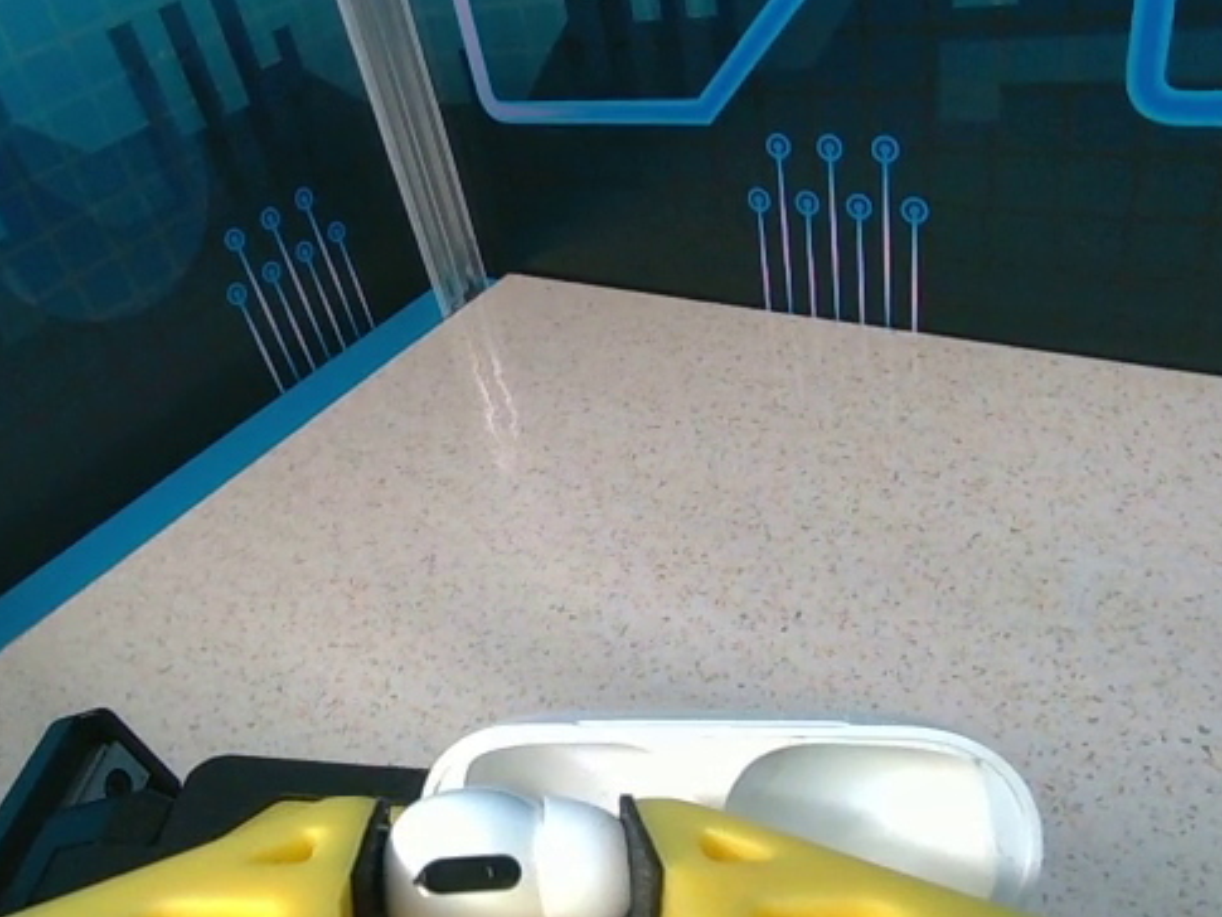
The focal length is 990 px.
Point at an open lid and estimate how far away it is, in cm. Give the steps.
Pixel: (867, 799)
Edges: (501, 725), (1038, 828)
Apparent size = √((1038 - 501)² + (828 - 725)²) = 547 px
Physical size ≈ 5.1 cm
Depth = focal length · physical size / apparent size = 990 · 5.1 / 547 = 9.2 cm
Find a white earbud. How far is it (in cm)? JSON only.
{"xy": [490, 870], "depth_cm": 7.9}
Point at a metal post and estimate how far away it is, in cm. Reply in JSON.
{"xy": [401, 96], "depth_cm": 84.7}
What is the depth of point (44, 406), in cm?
71.6
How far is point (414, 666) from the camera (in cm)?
53.6
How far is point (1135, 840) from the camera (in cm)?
36.4
